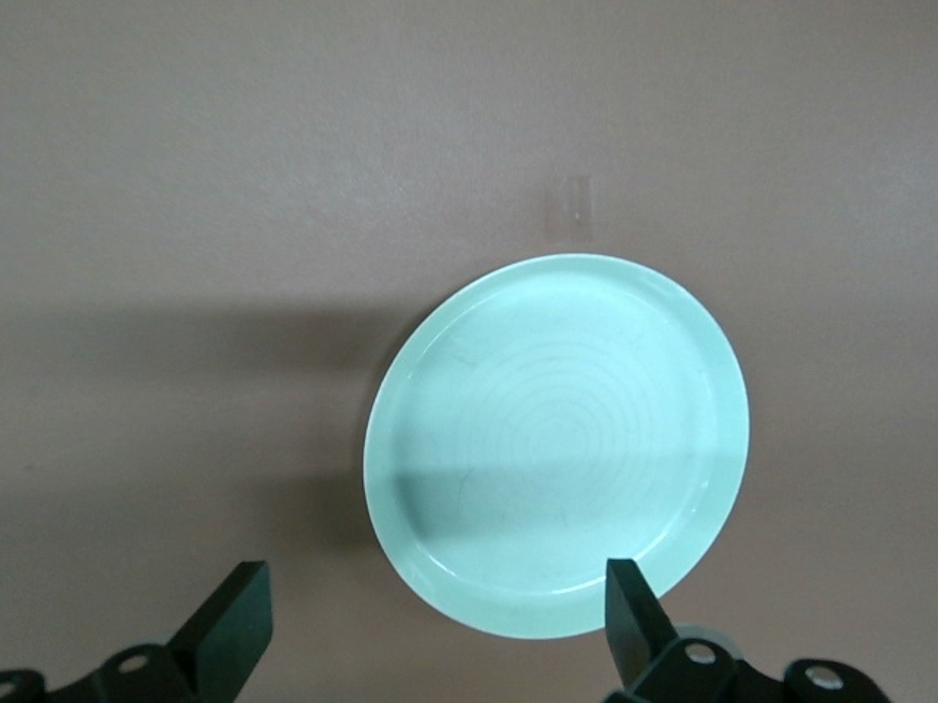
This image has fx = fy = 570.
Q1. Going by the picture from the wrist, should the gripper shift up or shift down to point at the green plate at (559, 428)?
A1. up

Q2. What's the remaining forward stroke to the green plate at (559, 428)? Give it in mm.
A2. 111

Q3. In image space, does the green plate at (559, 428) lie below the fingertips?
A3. no

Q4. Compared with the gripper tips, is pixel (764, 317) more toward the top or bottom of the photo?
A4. top

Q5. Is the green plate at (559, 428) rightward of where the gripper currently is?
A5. yes

